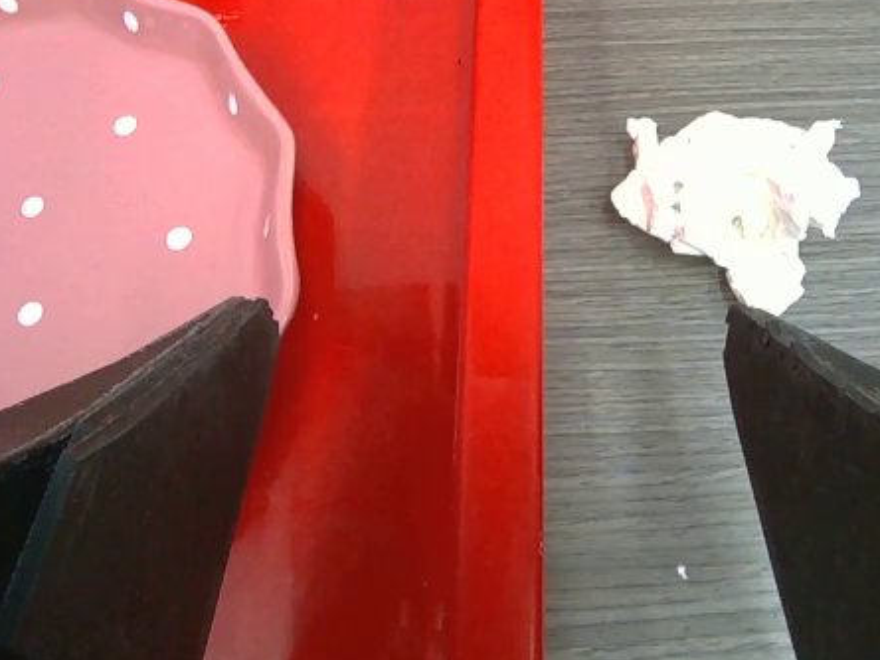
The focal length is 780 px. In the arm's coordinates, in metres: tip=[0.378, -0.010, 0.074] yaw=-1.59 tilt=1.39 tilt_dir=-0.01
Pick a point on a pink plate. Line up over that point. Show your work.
Pink plate: at (88, 155)
Spot straight below the gripper: (500, 324)
Offset right in the image ~ -0.125 m
Offset up in the image ~ 0.074 m
Image right, in the arm's axes = (cos(yaw), sin(yaw)) = (cos(-1.59), sin(-1.59)) = (-0.019, -1.000)
Image up, in the arm's axes = (-sin(yaw), cos(yaw)) = (1.000, -0.019)
Move = offset right * image right + offset up * image up = -0.125 * (-0.019, -1.000) + 0.074 * (1.000, -0.019) = (0.076, 0.124) m
Goal = tip + move = (0.378, -0.010) + (0.076, 0.124) = (0.454, 0.114) m
Distance to move = sqrt(0.076**2 + 0.124**2) = 0.145 m
Lined up before the move (within 0.02 m)? 0.145 >= 0.02, so no
